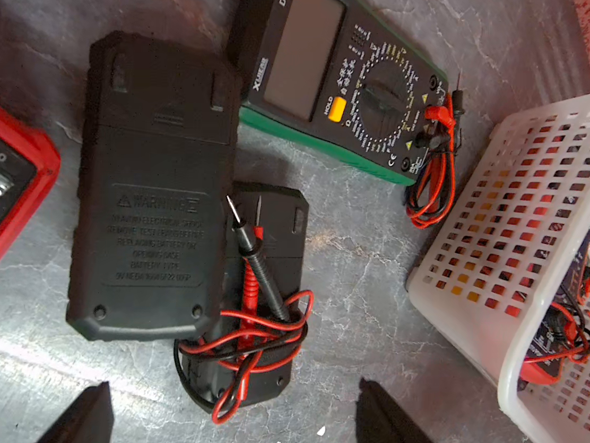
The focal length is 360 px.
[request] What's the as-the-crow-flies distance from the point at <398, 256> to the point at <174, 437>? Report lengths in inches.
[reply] Looks like 8.8 inches.
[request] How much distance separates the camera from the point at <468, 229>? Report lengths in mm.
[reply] 333 millimeters.
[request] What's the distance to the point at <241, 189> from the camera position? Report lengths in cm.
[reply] The point at <241, 189> sits about 19.0 centimeters away.
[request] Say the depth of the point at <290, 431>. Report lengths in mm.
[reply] 306 millimeters.
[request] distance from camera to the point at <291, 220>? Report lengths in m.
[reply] The camera is 0.209 meters from the point at <291, 220>.
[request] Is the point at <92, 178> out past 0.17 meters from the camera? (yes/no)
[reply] no
